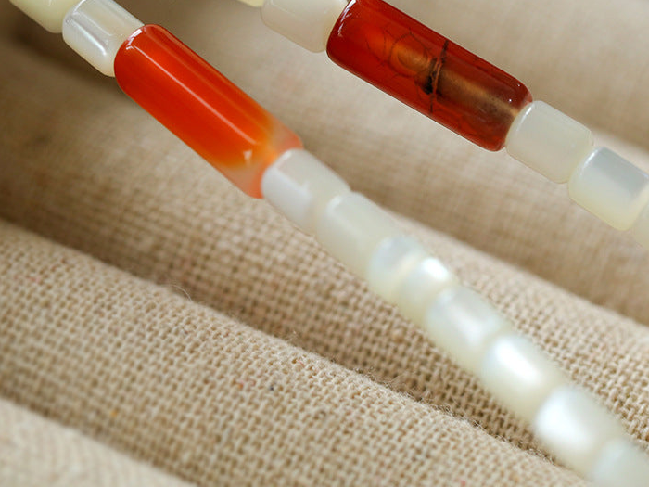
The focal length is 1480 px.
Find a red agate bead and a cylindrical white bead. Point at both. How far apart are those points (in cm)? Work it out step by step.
Red agate bead: pixel (426, 70), depth ~ 9.3 cm
Cylindrical white bead: pixel (576, 428), depth ~ 8.1 cm
Offset in the image plane ~ 2.1 cm
Depth offset = 9.3 - 8.1 = 1.2 cm
Straight-line distance = sqrt(offset in the image plane**2 + depth offset**2) = sqrt(2.1**2 + 1.2**2) = 2.4 cm
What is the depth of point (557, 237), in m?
0.112
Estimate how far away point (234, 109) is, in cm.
9.0
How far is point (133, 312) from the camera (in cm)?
10.1
